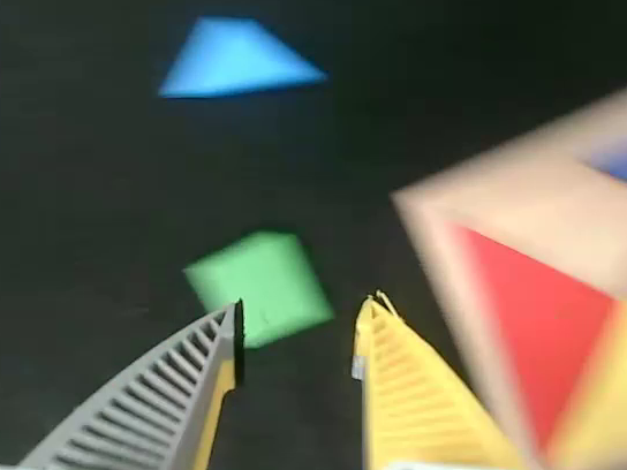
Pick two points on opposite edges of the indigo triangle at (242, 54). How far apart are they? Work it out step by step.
Real size ≈ 2.4 cm
Edge pixels: (242, 20), (242, 91)
Apparent size = 91 - 20 = 71 px
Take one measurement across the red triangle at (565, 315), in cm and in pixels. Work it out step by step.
Real size ≈ 4.1 cm
Edge pixels: (500, 339), (611, 299)
Apparent size = √((611 - 500)² + (339 - 299)²) = 118 px
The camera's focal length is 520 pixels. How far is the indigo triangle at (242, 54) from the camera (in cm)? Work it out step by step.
Depth = focal length · real size / apparent size = 520 · 2.4 / 71 = 17.6 cm
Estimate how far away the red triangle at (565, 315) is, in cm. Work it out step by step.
Depth = focal length · real size / apparent size = 520 · 4.1 / 118 = 18.1 cm
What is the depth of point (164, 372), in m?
0.102
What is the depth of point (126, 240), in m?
0.203
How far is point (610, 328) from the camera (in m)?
0.193
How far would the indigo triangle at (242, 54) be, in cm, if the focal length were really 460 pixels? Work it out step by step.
Depth = focal length · real size / apparent size = 460 · 2.4 / 71 = 15.5 cm
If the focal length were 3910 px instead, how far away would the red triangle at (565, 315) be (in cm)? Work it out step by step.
Depth = focal length · real size / apparent size = 3910 · 4.1 / 118 = 135.9 cm
